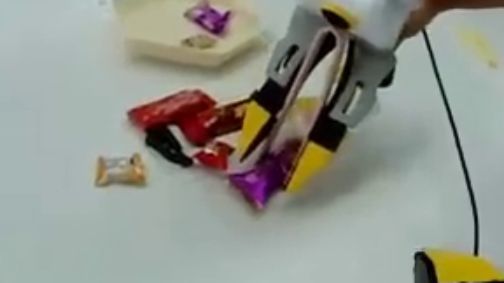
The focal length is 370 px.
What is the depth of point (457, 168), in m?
0.326
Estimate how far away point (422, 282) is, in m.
0.081
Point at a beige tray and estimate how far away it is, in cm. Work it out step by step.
Position in the image: (149, 13)
Opposite edges: (117, 14), (261, 33)
Size in pixels = sqrt((261 - 117)^2 + (33 - 14)^2) = 145 px
True size ≈ 20.2 cm
Distance from the camera = focal length * true size / size in pixels = 370 * 20.2 / 145 = 51.5 cm
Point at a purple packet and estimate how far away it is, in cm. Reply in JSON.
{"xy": [205, 16], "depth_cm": 50.6}
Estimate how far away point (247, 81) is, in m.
0.424
